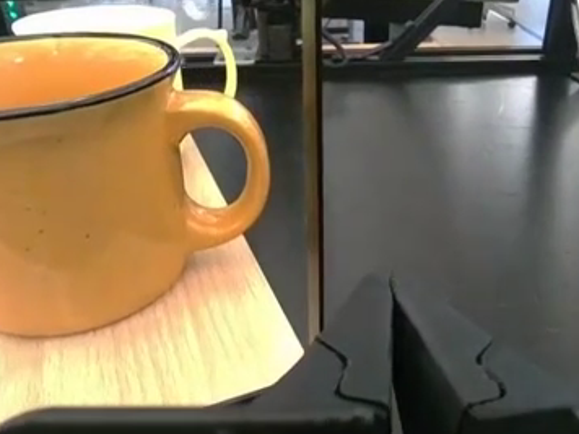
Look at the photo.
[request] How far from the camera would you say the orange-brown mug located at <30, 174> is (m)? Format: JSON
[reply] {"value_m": 0.181}
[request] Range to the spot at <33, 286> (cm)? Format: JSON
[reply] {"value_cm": 20.5}
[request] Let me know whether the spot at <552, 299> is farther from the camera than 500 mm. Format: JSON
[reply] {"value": false}
